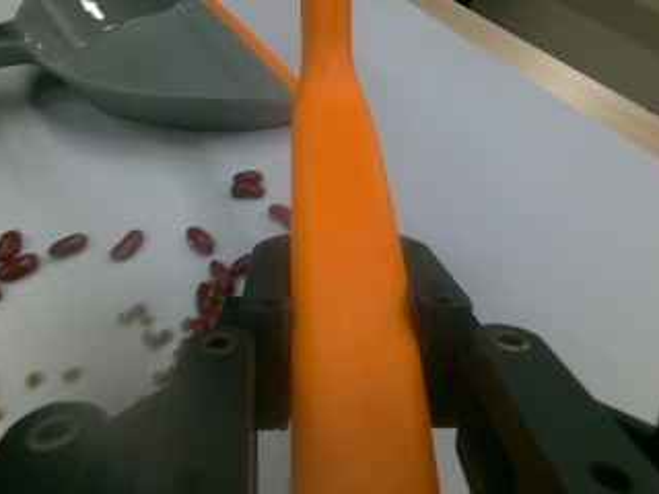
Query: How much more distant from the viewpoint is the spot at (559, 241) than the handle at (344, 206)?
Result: Around 143 mm deeper.
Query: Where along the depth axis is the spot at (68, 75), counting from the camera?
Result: It's roughly 212 mm from the lens.
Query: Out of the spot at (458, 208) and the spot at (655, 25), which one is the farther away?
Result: The spot at (655, 25).
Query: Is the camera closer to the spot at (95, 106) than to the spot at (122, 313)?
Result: No.
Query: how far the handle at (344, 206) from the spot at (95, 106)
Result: Looks like 225 mm.
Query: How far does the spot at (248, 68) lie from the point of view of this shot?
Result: I'd estimate 289 mm.
